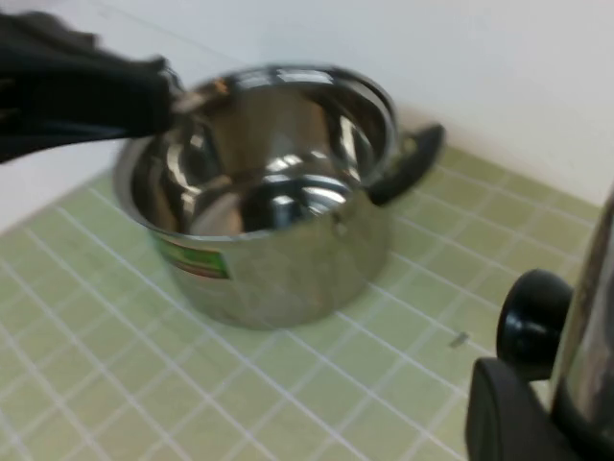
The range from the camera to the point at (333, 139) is 21.9 inches.
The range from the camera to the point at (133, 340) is 19.7 inches.
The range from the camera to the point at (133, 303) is 20.8 inches.
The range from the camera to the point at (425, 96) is 23.3 inches.
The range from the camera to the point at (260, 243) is 16.0 inches.
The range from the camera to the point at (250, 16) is 27.8 inches.
